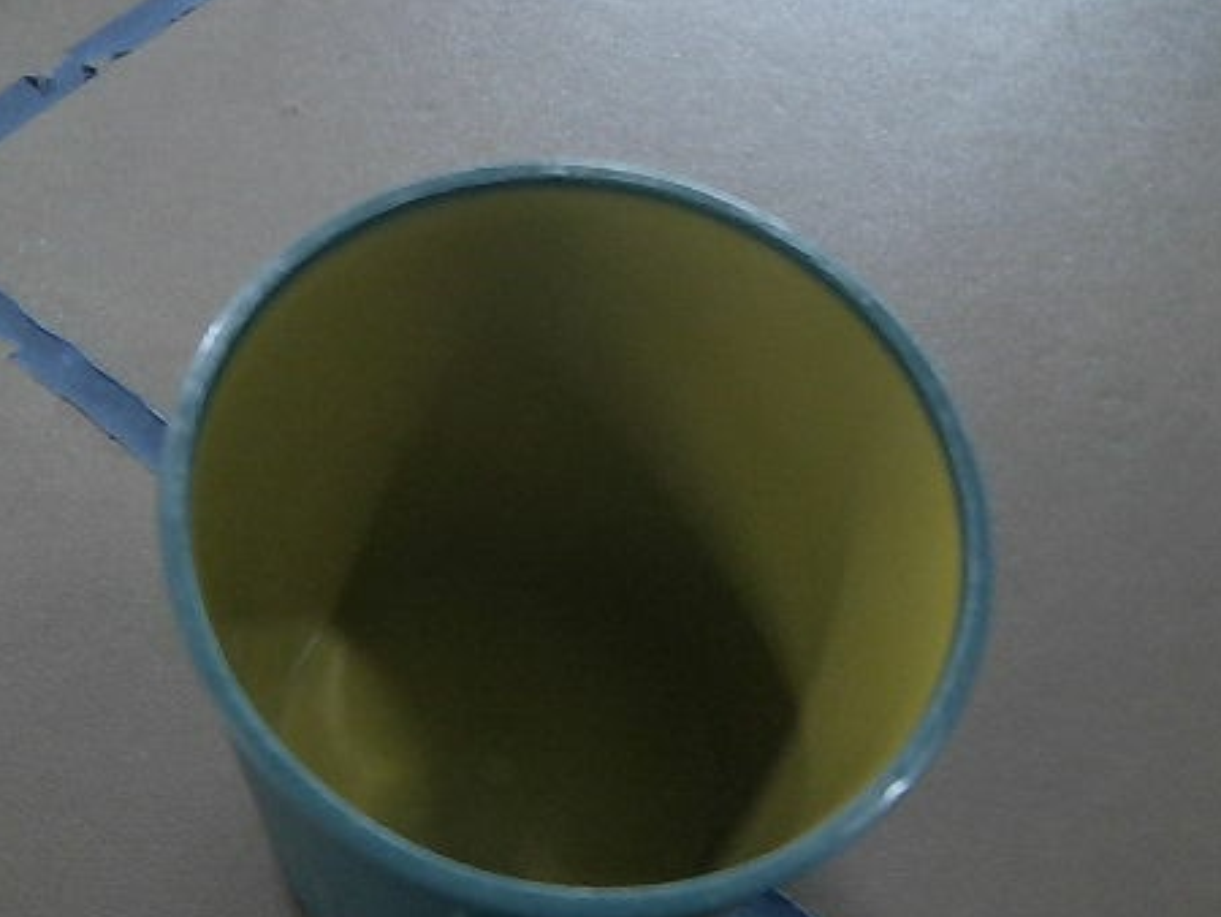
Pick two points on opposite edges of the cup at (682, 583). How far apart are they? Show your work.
Real size ≈ 8.1 cm
Endpoints: (245, 767), (973, 461)
Apparent size = √((973 − 245)² + (767 − 461)²) = 790 px
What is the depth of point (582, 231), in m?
0.153
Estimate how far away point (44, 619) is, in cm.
20.9
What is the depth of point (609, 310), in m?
0.163
